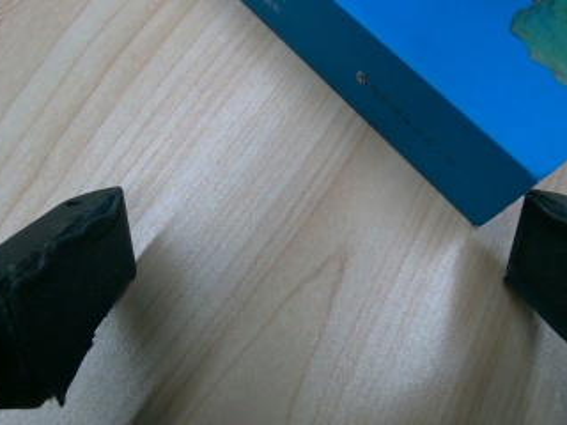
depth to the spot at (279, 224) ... 4.0 inches
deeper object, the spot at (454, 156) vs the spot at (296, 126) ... the spot at (296, 126)
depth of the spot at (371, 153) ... 4.3 inches
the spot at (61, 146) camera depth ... 4.3 inches
